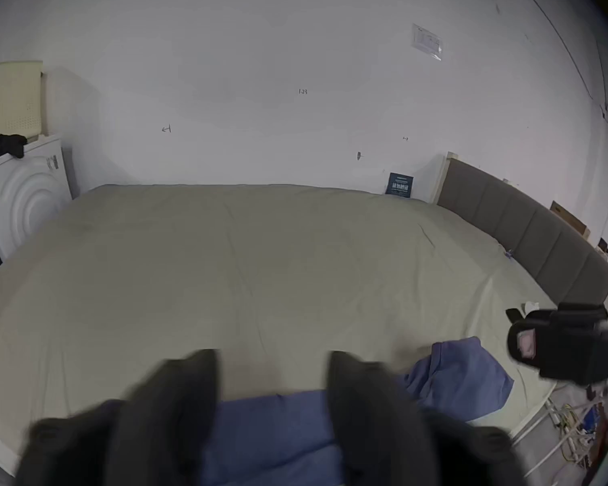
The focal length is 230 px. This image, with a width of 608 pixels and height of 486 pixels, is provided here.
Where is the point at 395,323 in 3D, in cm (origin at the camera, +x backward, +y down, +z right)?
(-41.6, 15.5, 18.5)

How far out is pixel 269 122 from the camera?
98.3 centimetres

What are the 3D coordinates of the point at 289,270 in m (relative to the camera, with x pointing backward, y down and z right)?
(-0.506, 0.061, -0.033)

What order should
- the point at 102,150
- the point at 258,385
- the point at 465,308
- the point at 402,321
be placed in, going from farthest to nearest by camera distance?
the point at 102,150 > the point at 465,308 > the point at 402,321 > the point at 258,385

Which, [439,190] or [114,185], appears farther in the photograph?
[439,190]

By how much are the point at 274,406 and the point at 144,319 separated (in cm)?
26.5

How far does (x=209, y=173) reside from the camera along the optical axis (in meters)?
1.044

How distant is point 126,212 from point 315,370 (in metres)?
0.771

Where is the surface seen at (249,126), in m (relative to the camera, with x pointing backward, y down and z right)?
(-0.972, -0.555, -0.243)

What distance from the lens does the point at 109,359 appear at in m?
0.232

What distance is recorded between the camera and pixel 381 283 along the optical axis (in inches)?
20.33

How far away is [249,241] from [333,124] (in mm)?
810

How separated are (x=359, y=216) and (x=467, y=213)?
2.346 feet

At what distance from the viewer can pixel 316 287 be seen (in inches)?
18.57

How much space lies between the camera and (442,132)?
115.8 centimetres

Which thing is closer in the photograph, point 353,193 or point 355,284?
point 355,284

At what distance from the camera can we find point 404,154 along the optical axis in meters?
1.202

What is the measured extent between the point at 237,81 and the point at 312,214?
0.713 meters

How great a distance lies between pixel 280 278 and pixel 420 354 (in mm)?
320

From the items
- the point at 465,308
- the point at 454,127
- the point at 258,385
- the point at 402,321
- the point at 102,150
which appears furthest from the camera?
the point at 454,127

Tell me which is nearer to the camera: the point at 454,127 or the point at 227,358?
the point at 227,358

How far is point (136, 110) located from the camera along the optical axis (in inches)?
30.85

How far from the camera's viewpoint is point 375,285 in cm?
50.7
